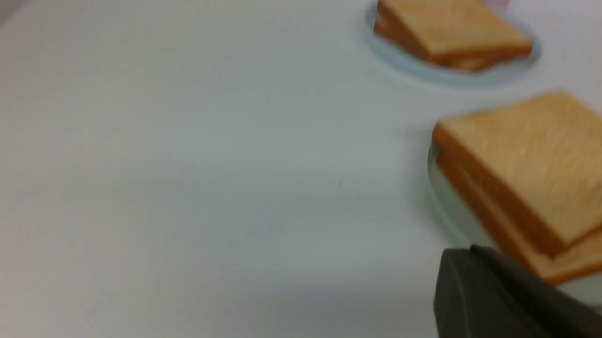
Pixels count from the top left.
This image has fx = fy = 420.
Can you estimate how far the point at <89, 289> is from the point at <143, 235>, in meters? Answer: 0.04
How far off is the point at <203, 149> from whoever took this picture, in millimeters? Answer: 313
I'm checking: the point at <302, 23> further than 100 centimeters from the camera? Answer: no
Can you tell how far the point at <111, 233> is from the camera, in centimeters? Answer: 26
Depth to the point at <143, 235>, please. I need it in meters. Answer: 0.26
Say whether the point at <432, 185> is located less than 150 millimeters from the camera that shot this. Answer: no
